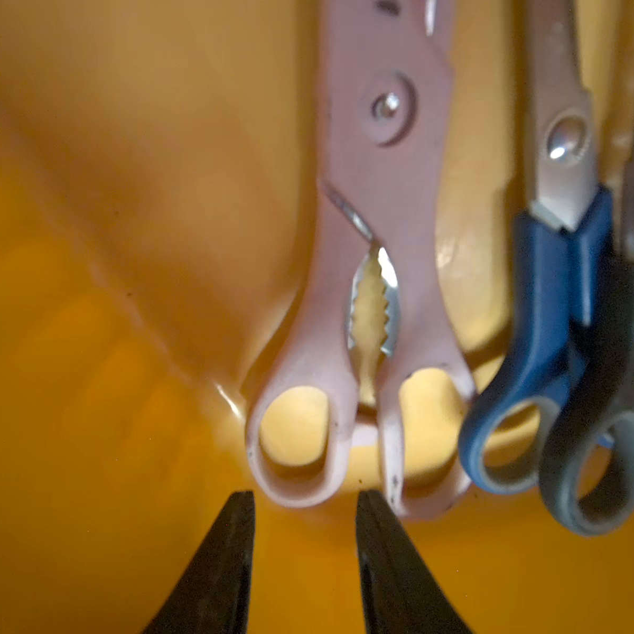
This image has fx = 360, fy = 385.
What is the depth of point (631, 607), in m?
0.121
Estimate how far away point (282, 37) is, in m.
0.068
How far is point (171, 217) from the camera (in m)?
0.085
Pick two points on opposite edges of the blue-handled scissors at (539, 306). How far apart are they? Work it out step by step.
Physical size ≈ 11.3 cm
Edges: (511, 493), (577, 57)
Size in the image = sqrt((577 - 511)^2 + (493 - 57)^2) = 441 px
